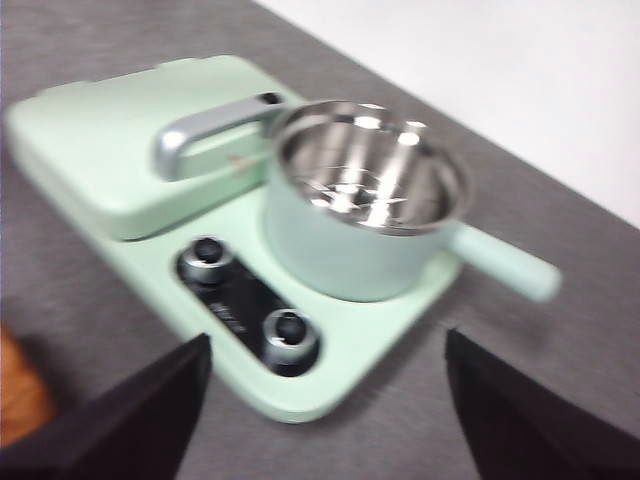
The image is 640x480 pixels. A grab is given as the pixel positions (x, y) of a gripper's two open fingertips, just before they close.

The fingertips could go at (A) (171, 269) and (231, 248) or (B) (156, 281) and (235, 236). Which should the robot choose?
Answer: A

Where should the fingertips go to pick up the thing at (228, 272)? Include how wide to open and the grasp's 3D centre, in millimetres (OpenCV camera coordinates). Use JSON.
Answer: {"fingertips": [[186, 234], [230, 300]], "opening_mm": 71, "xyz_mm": [-91, 21, 340]}

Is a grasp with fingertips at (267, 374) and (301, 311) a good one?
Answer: Yes

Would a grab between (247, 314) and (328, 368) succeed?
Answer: Yes

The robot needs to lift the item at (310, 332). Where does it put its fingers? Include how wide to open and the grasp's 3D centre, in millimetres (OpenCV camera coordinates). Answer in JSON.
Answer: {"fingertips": [[249, 329], [327, 354]], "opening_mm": 57, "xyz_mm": [-27, 72, 313]}

